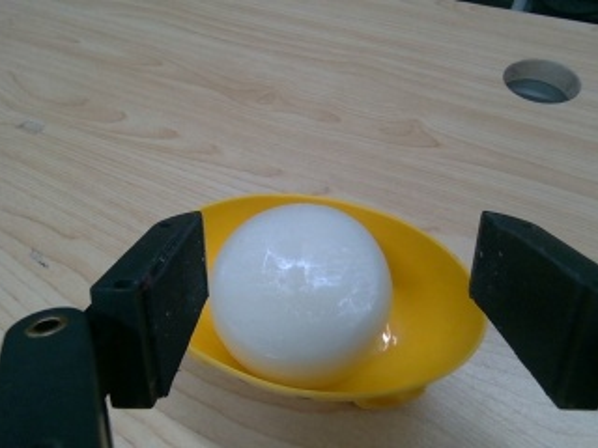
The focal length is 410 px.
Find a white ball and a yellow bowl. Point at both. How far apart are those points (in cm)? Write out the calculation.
White ball: at (299, 275), depth ≈ 13.7 cm
Yellow bowl: at (430, 338), depth ≈ 14.8 cm
Difference in the image plane ≈ 5.3 cm
Depth difference = 14.8 - 13.7 = 1.1 cm
Distance = sqrt(difference in the image plane^2 + depth difference^2) = sqrt(5.3^2 + 1.1^2) = 5.4 cm
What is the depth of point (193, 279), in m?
0.09
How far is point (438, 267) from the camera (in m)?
0.15
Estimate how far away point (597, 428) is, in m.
0.16
